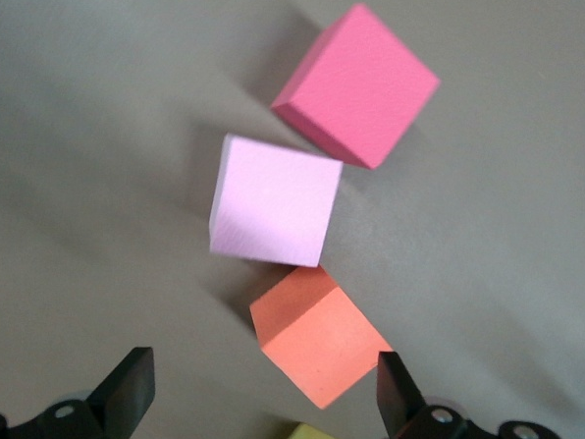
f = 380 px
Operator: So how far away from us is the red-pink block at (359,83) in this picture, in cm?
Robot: Around 19.6 cm
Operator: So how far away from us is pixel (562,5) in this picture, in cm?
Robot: Around 27.3 cm
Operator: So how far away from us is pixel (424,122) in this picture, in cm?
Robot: Around 27.2 cm
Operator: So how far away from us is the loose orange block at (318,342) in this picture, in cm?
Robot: Around 22.7 cm
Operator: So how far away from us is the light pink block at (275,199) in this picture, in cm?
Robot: Around 19.8 cm
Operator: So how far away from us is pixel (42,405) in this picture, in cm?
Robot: Around 25.9 cm
